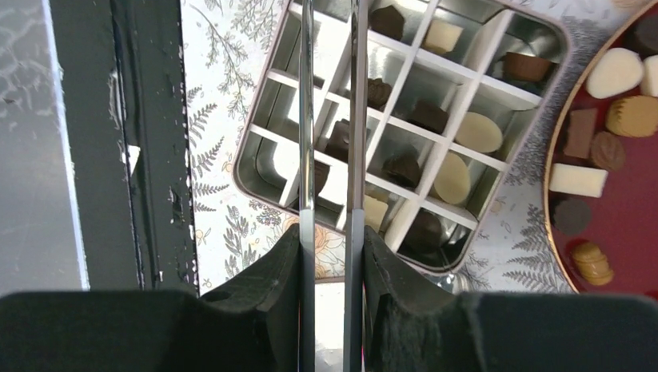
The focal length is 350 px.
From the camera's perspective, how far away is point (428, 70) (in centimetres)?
26.7

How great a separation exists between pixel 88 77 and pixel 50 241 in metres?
0.173

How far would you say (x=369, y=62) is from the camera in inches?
10.80

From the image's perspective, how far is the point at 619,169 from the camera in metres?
0.261

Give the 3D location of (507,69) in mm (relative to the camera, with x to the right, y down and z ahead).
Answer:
(128, -84, 246)

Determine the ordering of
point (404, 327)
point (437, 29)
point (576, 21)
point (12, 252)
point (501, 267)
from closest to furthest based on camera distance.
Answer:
point (404, 327) → point (437, 29) → point (576, 21) → point (501, 267) → point (12, 252)

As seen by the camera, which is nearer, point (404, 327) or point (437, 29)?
point (404, 327)

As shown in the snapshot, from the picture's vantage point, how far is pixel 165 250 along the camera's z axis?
338mm

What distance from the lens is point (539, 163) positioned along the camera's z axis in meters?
0.273

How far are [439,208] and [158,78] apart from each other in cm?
26.2

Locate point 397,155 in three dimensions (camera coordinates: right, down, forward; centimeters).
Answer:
(5.6, -2.5, 28.3)

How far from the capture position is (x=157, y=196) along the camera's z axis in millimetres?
328

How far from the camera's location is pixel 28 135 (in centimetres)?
33.5

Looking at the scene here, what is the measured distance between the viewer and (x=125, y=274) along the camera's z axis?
34.7 cm

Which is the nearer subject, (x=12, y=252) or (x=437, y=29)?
(x=437, y=29)

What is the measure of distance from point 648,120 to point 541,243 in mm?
115

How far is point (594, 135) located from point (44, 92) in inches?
18.43

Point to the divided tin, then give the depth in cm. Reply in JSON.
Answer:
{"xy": [507, 158], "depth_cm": 23.4}
